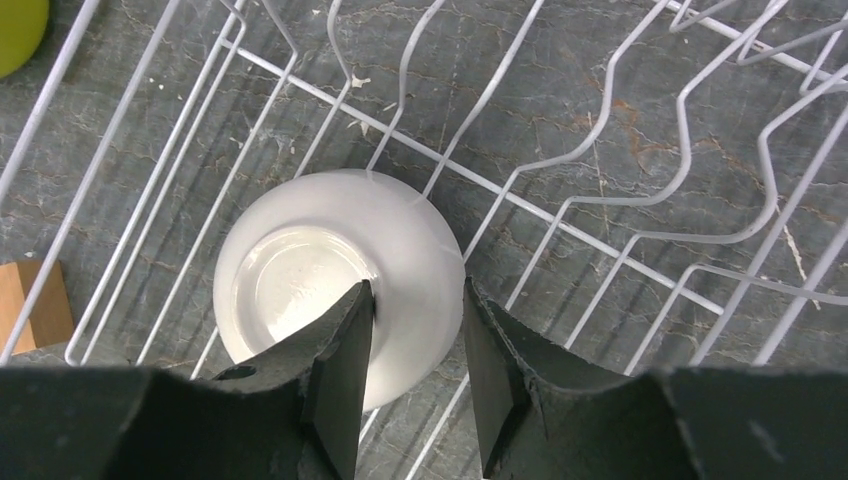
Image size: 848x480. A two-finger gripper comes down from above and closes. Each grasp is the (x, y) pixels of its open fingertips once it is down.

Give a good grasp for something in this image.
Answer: [[482, 268], [518, 158]]

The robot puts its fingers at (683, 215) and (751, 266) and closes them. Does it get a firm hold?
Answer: No

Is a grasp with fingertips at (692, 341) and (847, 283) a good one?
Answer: Yes

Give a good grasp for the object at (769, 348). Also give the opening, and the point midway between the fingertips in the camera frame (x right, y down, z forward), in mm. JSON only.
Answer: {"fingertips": [[727, 287], [806, 336]], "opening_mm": 40, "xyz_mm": [160, 33, 199]}

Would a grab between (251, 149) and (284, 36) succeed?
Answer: Yes

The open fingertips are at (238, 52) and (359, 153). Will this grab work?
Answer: No

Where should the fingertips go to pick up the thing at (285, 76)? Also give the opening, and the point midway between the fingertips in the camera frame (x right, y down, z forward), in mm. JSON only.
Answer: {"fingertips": [[299, 121], [309, 61]], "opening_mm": 32, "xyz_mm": [-63, -80, 230]}

